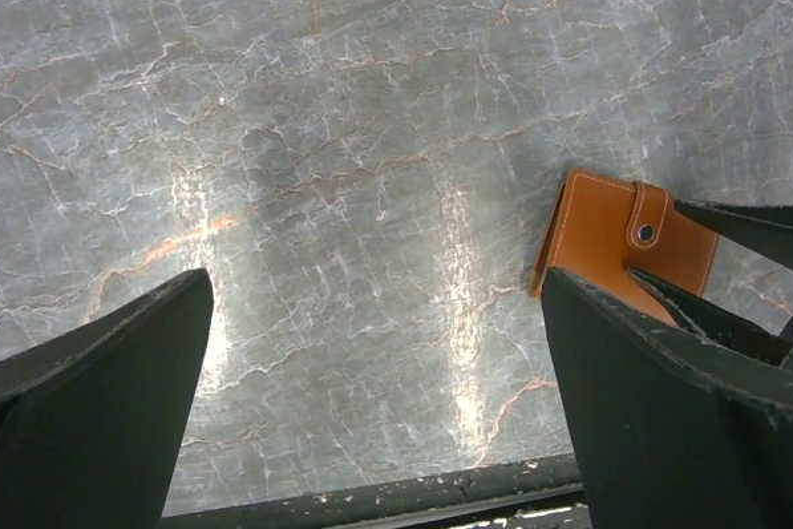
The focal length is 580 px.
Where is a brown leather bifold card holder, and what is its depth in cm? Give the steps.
Pixel: (619, 229)
Opposite edges: (547, 230), (711, 265)
Size in the image = sqrt((711 - 547)^2 + (265 - 230)^2) = 168 px
Actual size: about 10.4 cm
Depth = focal length * actual size / size in the image = 580 * 10.4 / 168 = 35.9 cm
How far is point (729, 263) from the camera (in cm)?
36.6
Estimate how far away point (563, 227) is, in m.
0.327
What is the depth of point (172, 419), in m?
0.120
